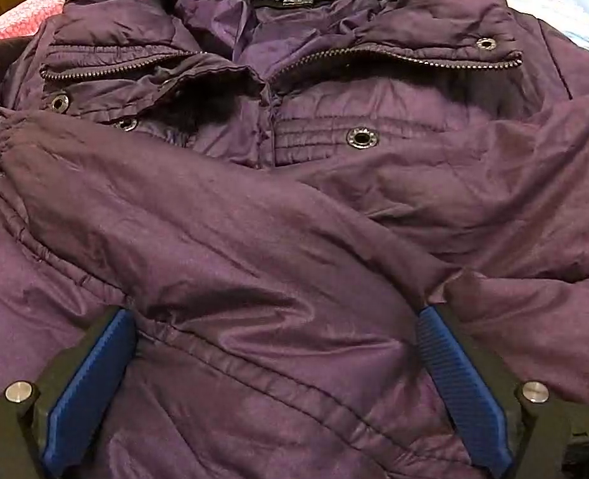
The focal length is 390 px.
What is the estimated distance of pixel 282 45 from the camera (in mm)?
190

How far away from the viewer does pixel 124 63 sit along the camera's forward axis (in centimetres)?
17.5

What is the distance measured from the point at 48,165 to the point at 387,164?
126mm

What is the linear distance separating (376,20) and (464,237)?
12.3cm

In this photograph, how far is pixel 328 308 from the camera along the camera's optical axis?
102 millimetres

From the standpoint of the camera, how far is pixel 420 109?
0.153 meters

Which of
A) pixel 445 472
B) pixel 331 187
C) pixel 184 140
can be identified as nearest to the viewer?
pixel 445 472

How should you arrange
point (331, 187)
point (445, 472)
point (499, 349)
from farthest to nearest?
point (331, 187) → point (499, 349) → point (445, 472)

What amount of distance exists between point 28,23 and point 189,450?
0.384 m

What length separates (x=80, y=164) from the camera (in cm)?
12.6

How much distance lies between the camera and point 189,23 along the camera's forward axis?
0.689 feet

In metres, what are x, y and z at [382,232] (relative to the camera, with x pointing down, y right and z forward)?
(-0.002, 0.025, 0.111)

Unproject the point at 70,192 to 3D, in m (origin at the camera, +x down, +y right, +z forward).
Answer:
(-0.015, -0.078, 0.120)

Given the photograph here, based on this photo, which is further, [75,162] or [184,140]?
[184,140]

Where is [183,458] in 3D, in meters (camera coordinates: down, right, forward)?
(0.053, -0.026, 0.081)

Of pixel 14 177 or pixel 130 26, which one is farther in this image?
pixel 130 26

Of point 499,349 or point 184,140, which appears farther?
point 184,140

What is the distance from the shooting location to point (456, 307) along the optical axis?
107 millimetres

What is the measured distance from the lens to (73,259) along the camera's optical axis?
4.49 inches

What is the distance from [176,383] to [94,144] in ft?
0.296

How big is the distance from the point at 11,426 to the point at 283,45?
202mm

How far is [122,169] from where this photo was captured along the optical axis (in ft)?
0.397

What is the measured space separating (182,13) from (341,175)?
178mm
